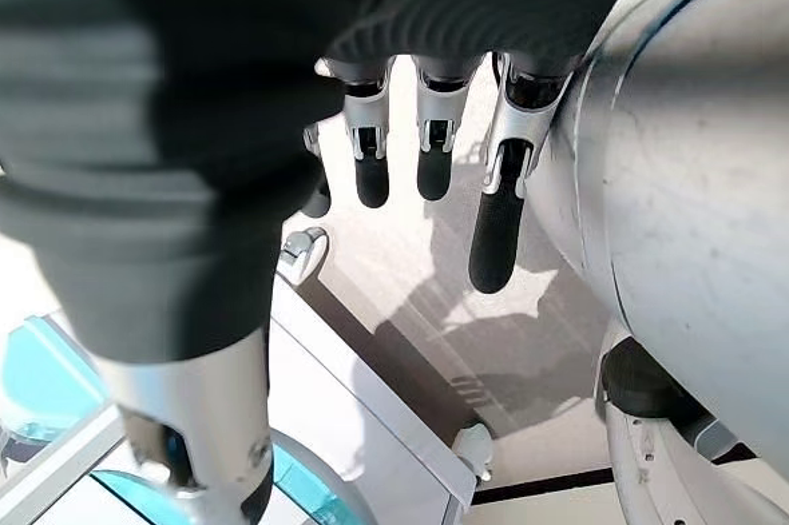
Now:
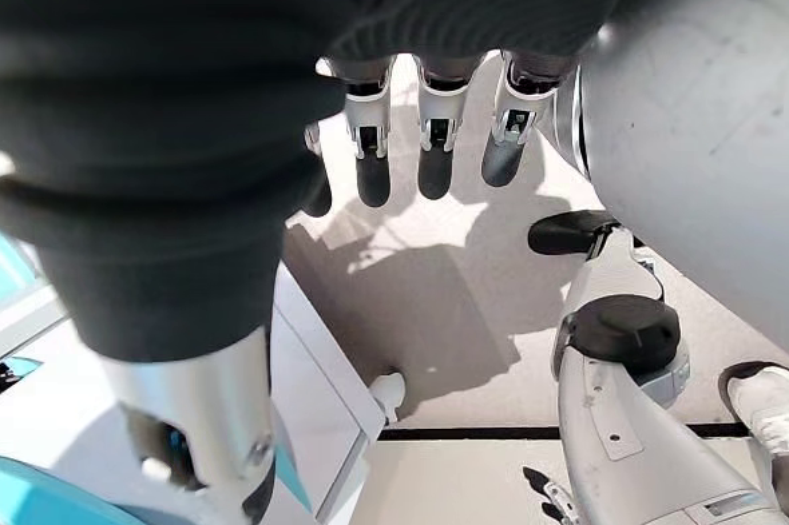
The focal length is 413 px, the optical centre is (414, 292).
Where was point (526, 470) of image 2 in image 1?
hidden
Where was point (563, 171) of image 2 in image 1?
hidden
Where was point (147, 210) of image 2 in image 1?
on the gripper
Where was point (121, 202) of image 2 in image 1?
on the gripper
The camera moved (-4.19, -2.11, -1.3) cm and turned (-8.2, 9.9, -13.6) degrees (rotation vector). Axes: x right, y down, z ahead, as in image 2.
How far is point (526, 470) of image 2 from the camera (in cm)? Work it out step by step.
Match in image 1: hidden, so can't triangulate
Estimated depth ≈ 90.2 cm
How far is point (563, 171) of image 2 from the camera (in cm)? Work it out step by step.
Match in image 1: hidden, so can't triangulate
Estimated depth ≈ 66.6 cm
